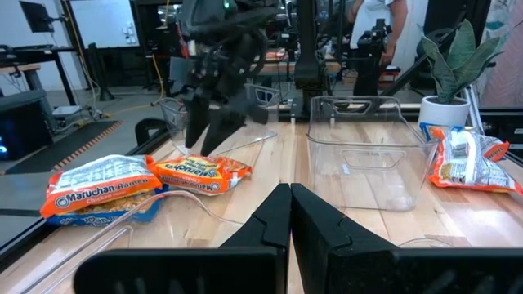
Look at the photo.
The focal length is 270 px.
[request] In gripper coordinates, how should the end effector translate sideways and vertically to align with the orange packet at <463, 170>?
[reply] right 30.0 centimeters, down 11.4 centimeters
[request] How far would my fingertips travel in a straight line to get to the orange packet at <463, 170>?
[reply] roughly 42.4 centimeters
